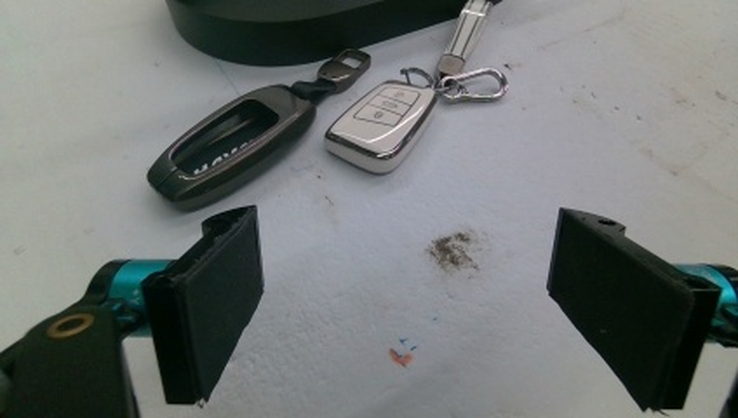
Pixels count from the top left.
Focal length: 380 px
To slide the silver fob located at column 373, row 134 horizontally in the image until it touches the dark key fob located at column 216, row 155, which way does the silver fob located at column 373, row 134 move, right or left?
=> Left.
If I exchange the positions of the silver fob located at column 373, row 134 and the dark key fob located at column 216, row 155, which way does the dark key fob located at column 216, row 155 travel in this photo, left or right?
=> Right.
